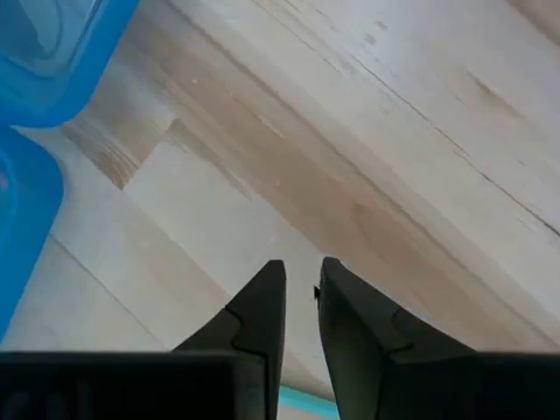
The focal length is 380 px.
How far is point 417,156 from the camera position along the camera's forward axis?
5.68 inches

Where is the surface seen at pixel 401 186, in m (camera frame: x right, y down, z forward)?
(0.046, -0.009, 0.147)

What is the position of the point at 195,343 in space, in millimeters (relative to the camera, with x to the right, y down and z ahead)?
(-14, 21, 60)

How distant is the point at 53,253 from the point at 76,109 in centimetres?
7.6

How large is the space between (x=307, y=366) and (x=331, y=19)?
0.463 ft

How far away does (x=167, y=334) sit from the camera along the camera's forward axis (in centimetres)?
17.4

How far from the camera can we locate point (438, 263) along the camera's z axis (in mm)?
148

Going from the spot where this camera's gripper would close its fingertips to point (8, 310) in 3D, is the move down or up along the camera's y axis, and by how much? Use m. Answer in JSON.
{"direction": "down", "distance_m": 0.029}

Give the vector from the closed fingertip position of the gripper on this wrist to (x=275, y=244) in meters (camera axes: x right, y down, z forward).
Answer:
(-0.008, -0.005, 0.050)

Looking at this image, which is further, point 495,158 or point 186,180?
point 186,180

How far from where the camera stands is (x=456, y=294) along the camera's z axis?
0.485 feet

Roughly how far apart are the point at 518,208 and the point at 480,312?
0.041m

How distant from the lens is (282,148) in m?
0.153

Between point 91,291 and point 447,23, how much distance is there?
18.9 centimetres

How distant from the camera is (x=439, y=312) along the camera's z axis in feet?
0.492

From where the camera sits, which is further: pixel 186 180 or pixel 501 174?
pixel 186 180

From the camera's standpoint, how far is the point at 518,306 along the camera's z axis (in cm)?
14.4

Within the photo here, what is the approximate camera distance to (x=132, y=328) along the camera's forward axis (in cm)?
17.8

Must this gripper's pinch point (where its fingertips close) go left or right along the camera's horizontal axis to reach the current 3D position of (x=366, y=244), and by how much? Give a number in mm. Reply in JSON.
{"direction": "right", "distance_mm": 28}

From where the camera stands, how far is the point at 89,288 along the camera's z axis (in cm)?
18.0

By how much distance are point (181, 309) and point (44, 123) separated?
0.097m

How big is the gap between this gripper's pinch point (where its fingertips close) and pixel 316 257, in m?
0.048

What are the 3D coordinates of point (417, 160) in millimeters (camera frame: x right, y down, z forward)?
(51, -19, 145)

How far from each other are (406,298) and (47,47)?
0.618 feet
